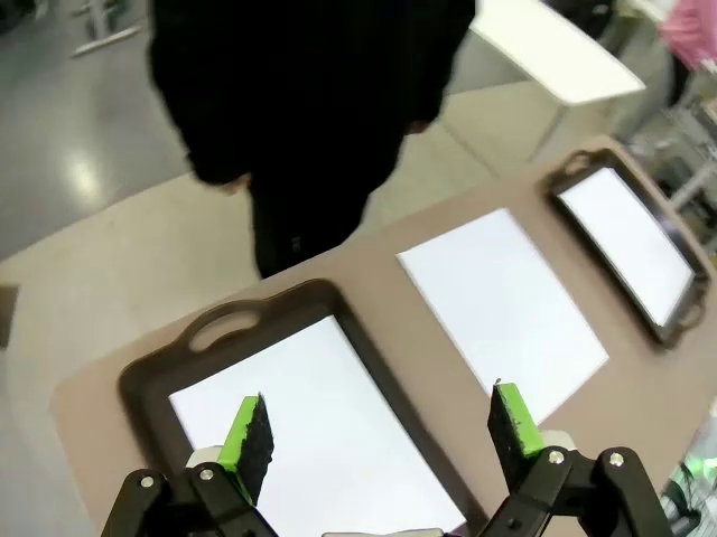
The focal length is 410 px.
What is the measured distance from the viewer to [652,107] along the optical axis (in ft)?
4.938

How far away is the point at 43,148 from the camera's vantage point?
161.9 centimetres

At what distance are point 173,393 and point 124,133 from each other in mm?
1835

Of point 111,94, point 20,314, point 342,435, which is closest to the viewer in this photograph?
point 342,435

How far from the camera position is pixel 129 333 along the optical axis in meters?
1.270

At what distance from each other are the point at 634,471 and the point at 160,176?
1.884m

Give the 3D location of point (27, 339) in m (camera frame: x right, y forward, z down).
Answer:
(-1.258, 1.165, 0.250)

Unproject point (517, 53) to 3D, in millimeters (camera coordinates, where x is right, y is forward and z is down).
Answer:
(434, 934, -603)

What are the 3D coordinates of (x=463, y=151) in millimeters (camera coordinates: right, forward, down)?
(517, 1887, -602)

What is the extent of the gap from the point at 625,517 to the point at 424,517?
15.35 inches

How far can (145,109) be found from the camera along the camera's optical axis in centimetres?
182.4

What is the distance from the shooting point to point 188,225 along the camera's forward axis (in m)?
1.529

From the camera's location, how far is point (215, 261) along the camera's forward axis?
57.70 inches

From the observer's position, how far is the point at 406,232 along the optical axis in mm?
572

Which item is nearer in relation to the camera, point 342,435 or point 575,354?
point 342,435

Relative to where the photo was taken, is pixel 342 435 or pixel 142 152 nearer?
pixel 342 435

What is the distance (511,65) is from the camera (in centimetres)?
239.8

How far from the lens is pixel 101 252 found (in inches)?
55.30

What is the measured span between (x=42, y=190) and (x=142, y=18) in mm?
1627

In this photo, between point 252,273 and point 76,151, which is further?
point 76,151

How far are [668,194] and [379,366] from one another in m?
2.113

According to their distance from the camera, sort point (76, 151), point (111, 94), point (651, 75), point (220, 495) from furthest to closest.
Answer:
point (111, 94)
point (76, 151)
point (651, 75)
point (220, 495)

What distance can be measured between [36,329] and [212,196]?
918 mm
